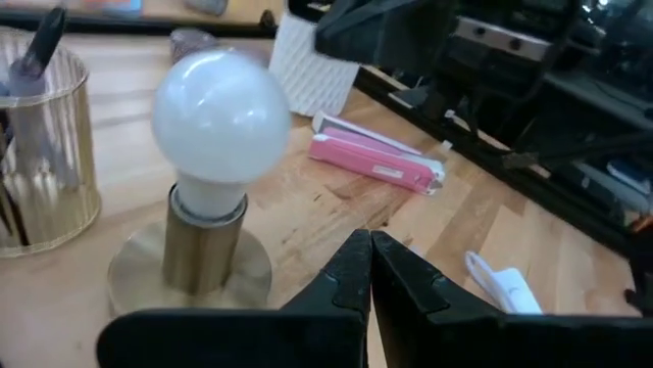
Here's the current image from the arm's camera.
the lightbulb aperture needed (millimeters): 55
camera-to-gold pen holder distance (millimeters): 183
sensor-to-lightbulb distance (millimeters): 125
